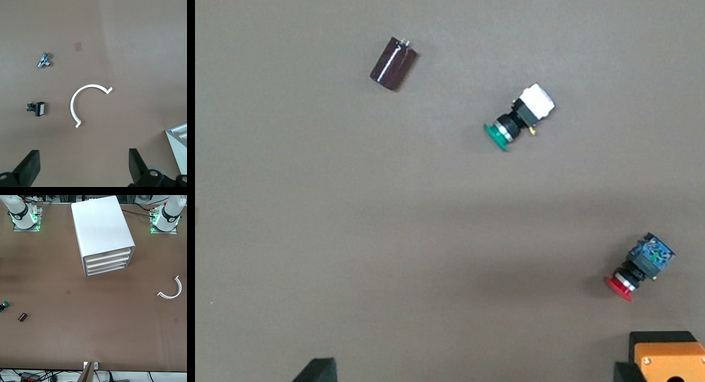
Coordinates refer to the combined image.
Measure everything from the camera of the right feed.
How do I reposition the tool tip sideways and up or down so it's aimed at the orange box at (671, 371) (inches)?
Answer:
8 to the right, 7 down
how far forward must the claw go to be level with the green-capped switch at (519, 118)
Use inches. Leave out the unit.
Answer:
15
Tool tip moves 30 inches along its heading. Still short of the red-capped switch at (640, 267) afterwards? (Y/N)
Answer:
N
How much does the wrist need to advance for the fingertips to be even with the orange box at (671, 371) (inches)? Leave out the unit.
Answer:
13
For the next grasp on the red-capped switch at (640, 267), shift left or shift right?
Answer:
right
